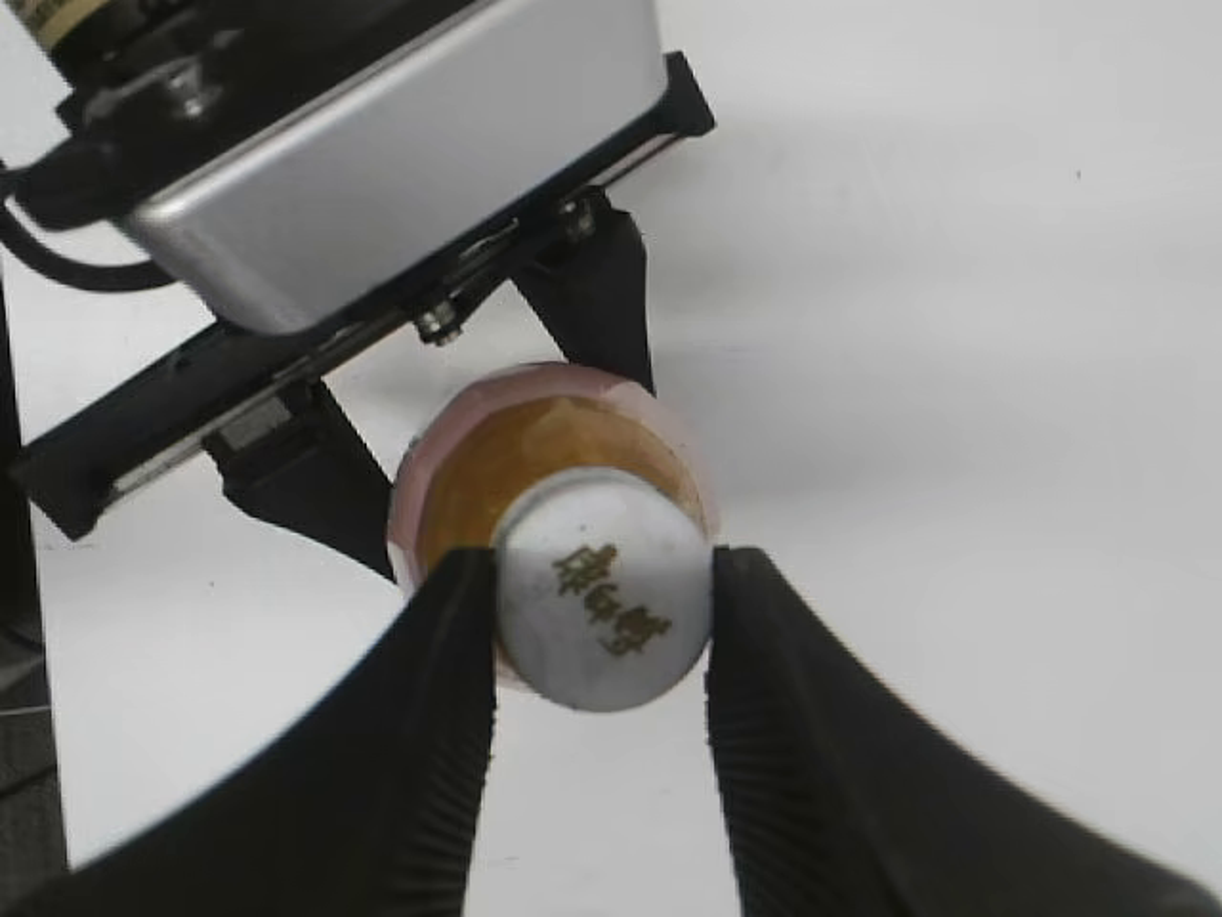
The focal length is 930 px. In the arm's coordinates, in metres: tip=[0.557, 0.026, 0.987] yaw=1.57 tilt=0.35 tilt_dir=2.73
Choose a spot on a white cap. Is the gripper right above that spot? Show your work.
White cap: at (604, 568)
Where the gripper would land: (606, 619)
Error right in the image ≈ 0.000 m
Error up in the image ≈ 0.007 m
Image right, in the arm's axes = (cos(yaw), sin(yaw)) = (cos(1.57), sin(1.57)) = (0.001, 1.000)
Image up, in the arm's axes = (-sin(yaw), cos(yaw)) = (-1.000, 0.001)
Move = error right · image right + error up · image up = 0.000 · (0.001, 1.000) + 0.007 · (-1.000, 0.001) = (-0.007, 0.000) m
Goal = tip + move = (0.557, 0.026) + (-0.007, 0.000) = (0.550, 0.026) m
Distance to move = √((-0.007)² + 0.000²) = 0.007 m
Lined up (within 0.02 m)? 0.007 < 0.02, so yes
